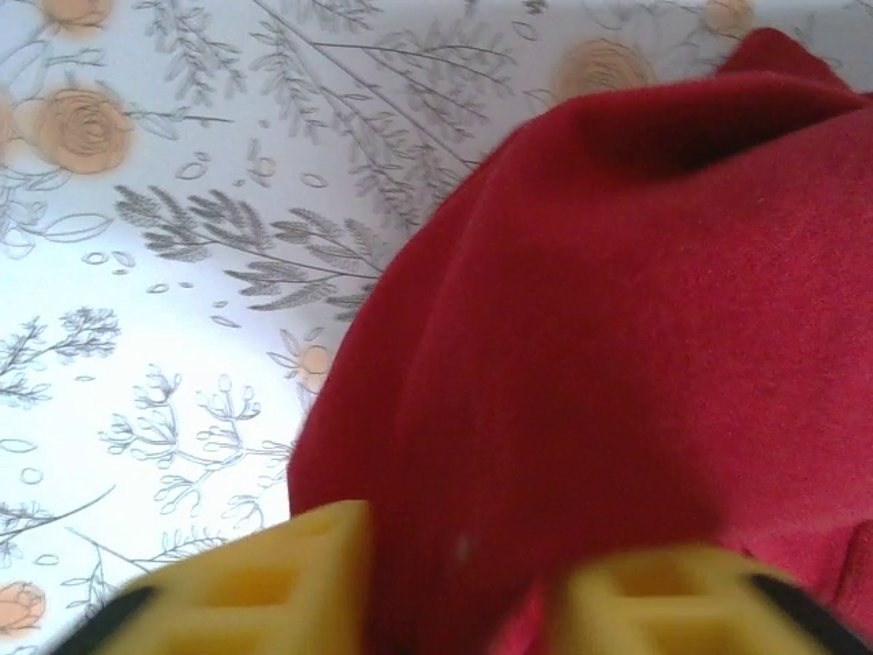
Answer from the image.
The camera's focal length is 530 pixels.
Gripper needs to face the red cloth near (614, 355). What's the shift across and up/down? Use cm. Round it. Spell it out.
right: two centimetres, up: three centimetres
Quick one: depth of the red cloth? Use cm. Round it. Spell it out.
eight centimetres
